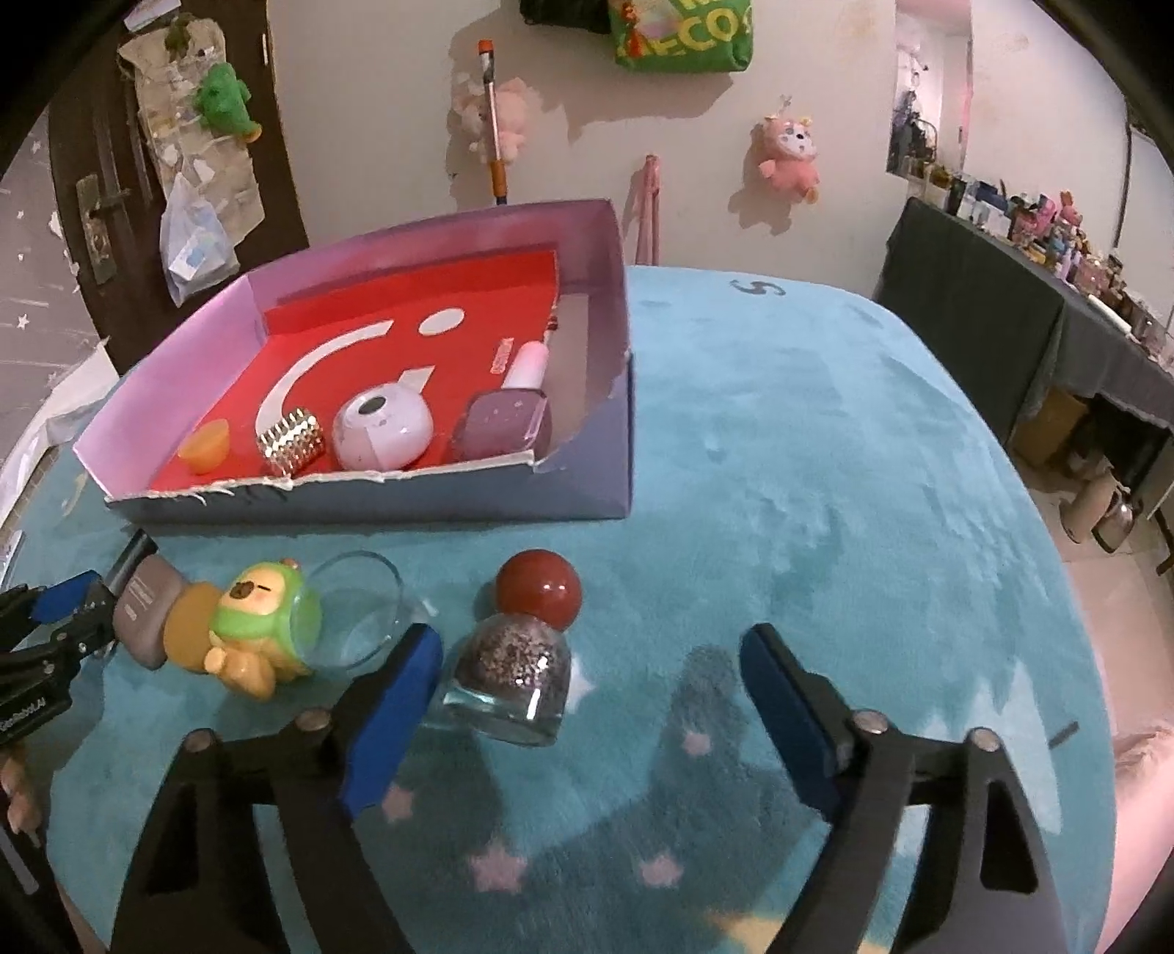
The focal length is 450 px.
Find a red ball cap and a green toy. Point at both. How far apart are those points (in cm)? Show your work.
Red ball cap: at (540, 588), depth: about 11.9 cm
Green toy: at (265, 624), depth: about 10.5 cm
Offset in the image plane: about 8.4 cm
Depth offset = 11.9 - 10.5 = 1.4 cm
Total distance = sqrt(offset in the image plane^2 + depth offset^2) = sqrt(8.4^2 + 1.4^2) = 8.5 cm
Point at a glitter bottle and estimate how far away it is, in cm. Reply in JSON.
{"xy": [514, 683], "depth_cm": 9.9}
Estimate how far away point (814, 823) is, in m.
0.089
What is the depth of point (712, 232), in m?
1.043
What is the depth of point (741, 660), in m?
0.112
